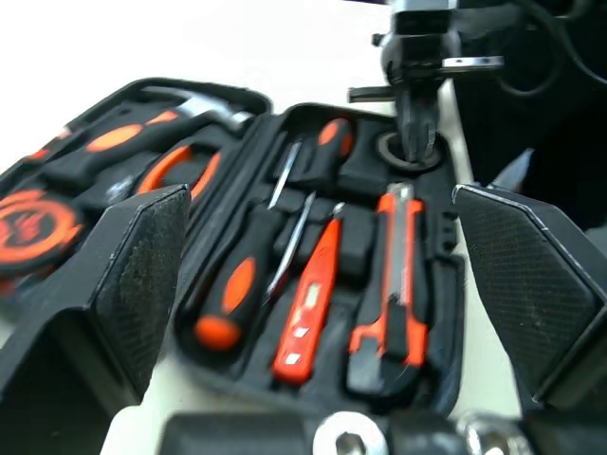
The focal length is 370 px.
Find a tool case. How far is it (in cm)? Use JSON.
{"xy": [239, 184], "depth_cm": 25.9}
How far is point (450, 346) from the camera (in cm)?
19.4
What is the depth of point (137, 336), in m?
0.067
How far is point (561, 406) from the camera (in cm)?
6.3
